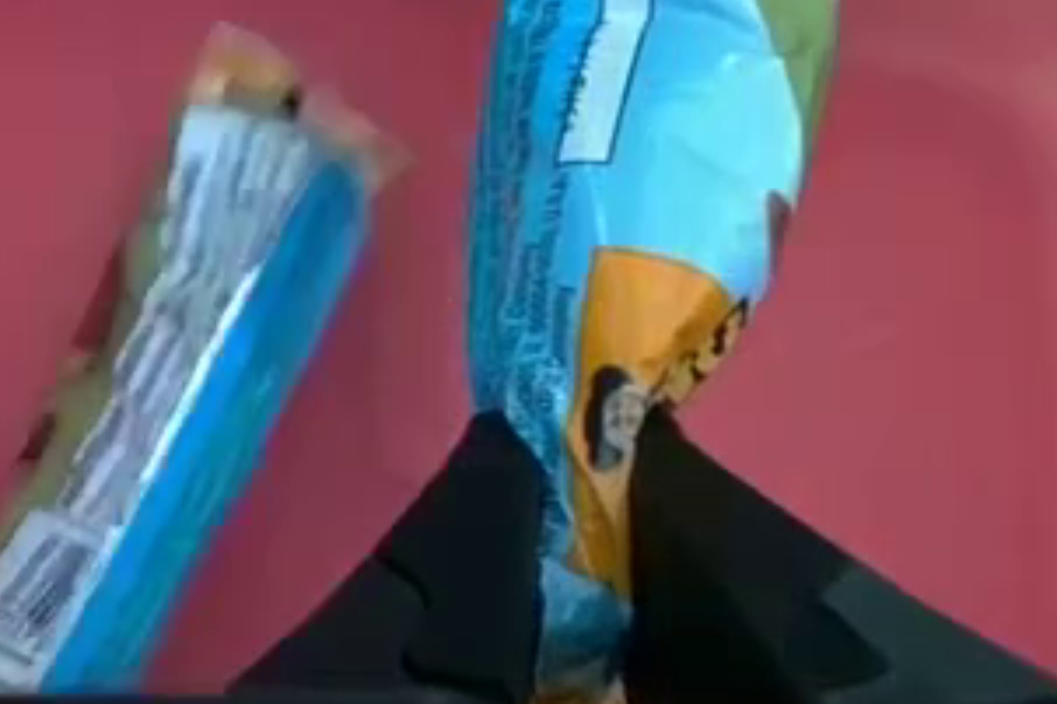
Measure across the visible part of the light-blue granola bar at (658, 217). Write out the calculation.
True span ≈ 3.0 cm
Opposite edges: (475, 178), (779, 244)
Apparent span = √((779 − 475)² + (244 − 178)²) = 311 px
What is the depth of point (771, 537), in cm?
7.7
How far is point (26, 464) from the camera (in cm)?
16.0
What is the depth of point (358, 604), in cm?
6.8
